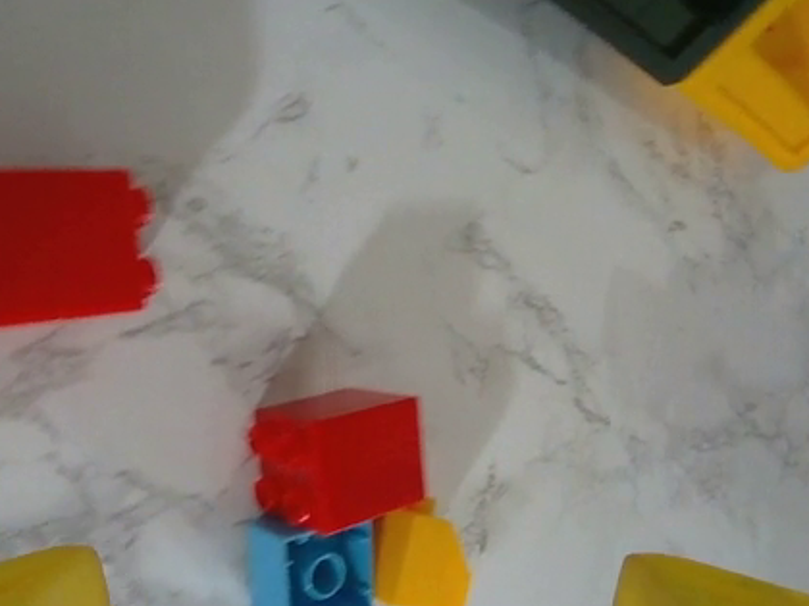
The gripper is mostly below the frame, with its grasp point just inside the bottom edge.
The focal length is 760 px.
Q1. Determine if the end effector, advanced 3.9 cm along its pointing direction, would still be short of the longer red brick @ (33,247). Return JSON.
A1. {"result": true}

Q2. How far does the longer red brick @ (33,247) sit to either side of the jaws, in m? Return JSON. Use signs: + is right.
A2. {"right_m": -0.067}

